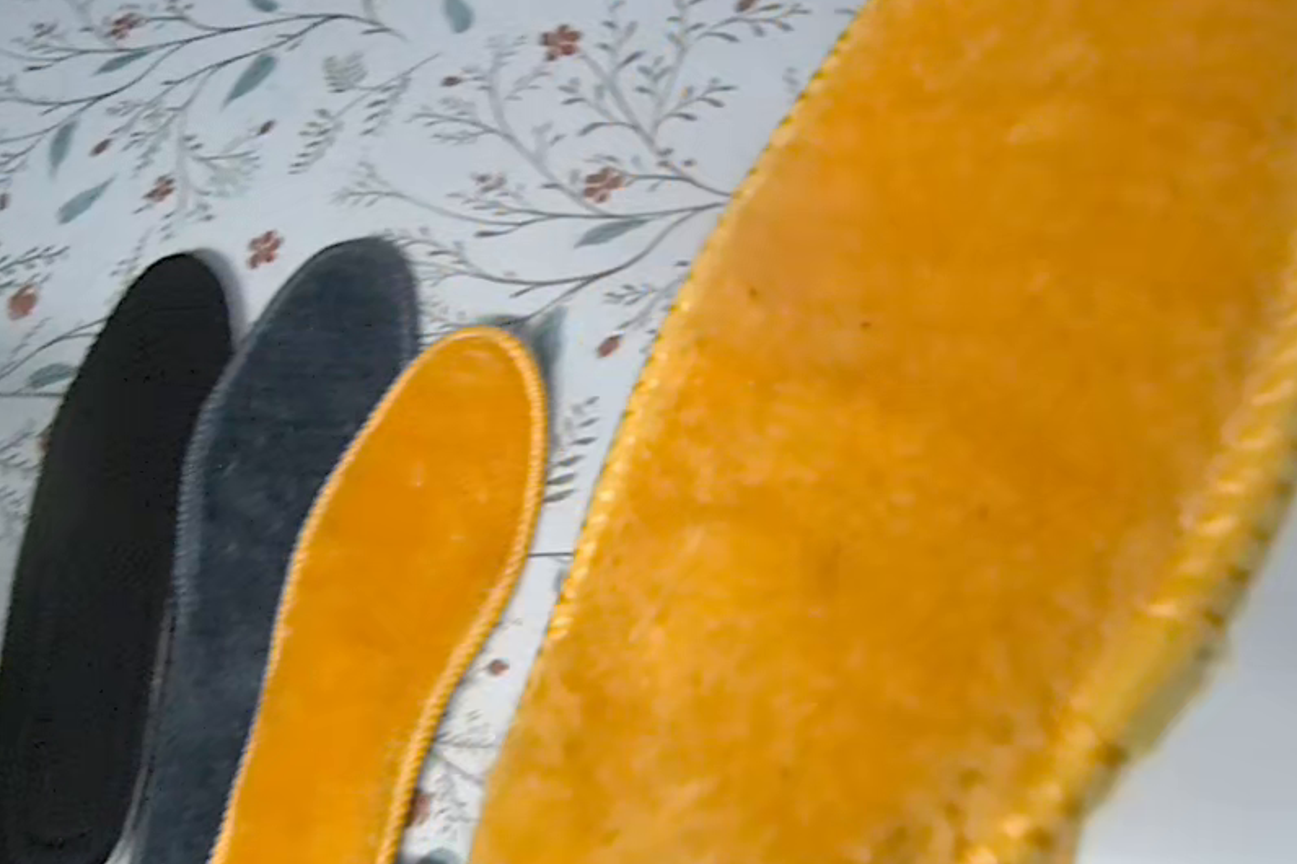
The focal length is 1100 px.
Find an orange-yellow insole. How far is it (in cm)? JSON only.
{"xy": [417, 530], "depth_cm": 37.0}
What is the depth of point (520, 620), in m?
0.361
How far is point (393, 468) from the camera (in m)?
0.380
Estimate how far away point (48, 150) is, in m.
0.507
